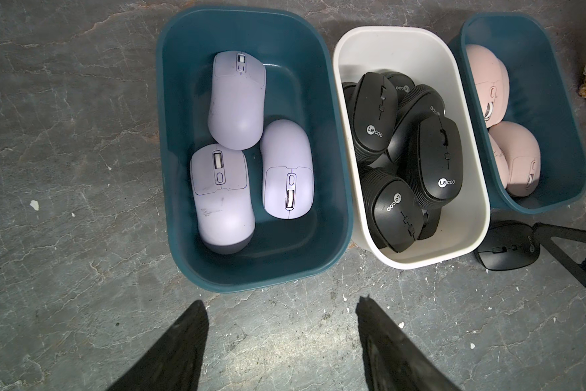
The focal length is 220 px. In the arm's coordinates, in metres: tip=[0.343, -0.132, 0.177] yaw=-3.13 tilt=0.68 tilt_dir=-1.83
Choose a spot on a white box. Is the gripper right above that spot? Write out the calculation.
White box: at (414, 40)
Spot straight below the gripper: (256, 270)
Gap right in the image ≈ 0.183 m
Gap up in the image ≈ 0.246 m
Image right, in the arm's axes = (cos(yaw), sin(yaw)) = (cos(-3.13), sin(-3.13)) = (-1.000, -0.012)
Image up, in the arm's axes = (-sin(yaw), cos(yaw)) = (0.012, -1.000)
Move = gap right × image right + gap up × image up = 0.183 × (-1.000, -0.012) + 0.246 × (0.012, -1.000) = (-0.180, -0.248) m
Target = tip + move = (0.343, -0.132) + (-0.180, -0.248) = (0.163, -0.380) m
Distance to move = √((-0.180)² + (-0.248)²) = 0.306 m
Lined up (within 0.02 m)? 0.306 ≥ 0.02, so no
